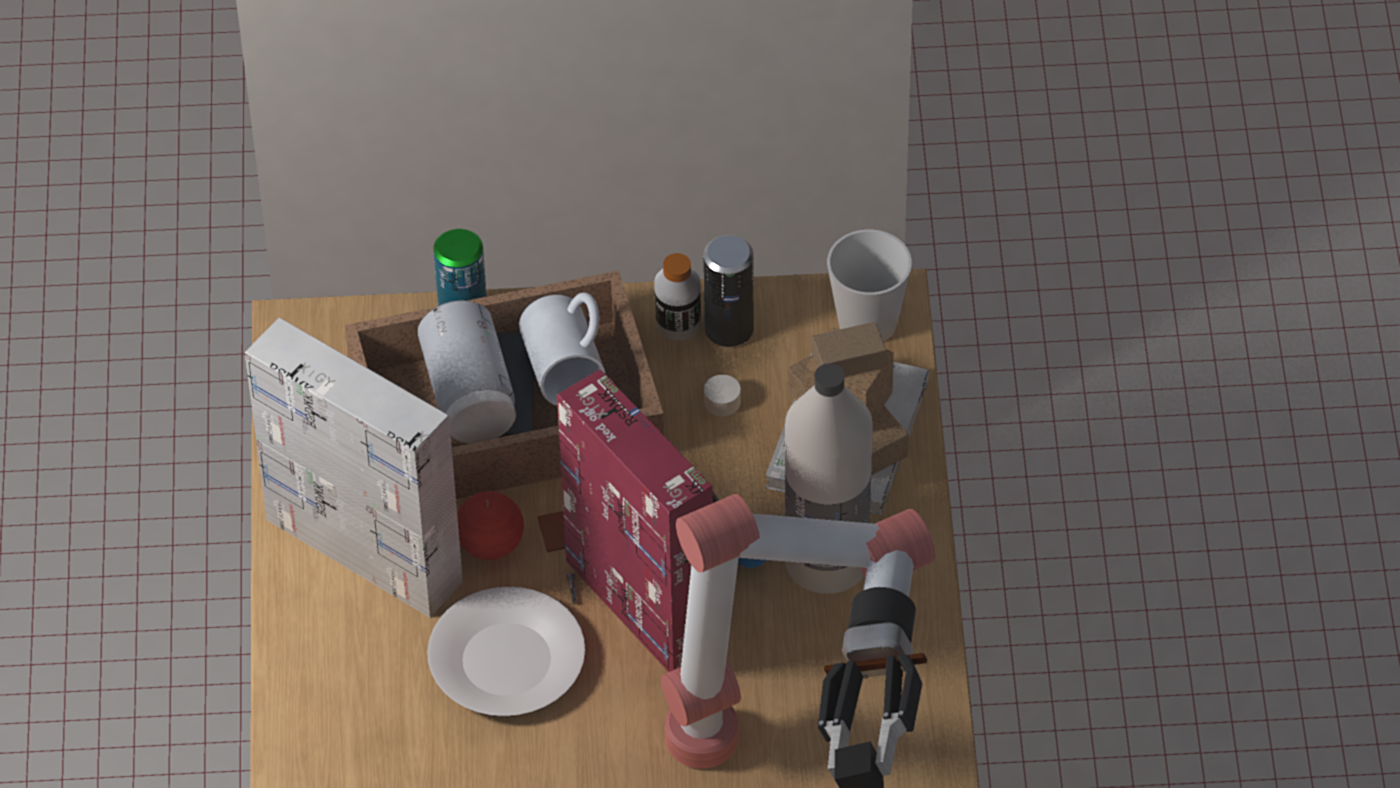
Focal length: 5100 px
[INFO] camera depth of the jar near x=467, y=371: 532 centimetres
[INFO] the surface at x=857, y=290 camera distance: 552 centimetres
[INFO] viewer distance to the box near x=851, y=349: 529 centimetres
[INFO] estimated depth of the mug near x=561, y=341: 535 centimetres
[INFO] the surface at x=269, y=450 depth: 525 centimetres
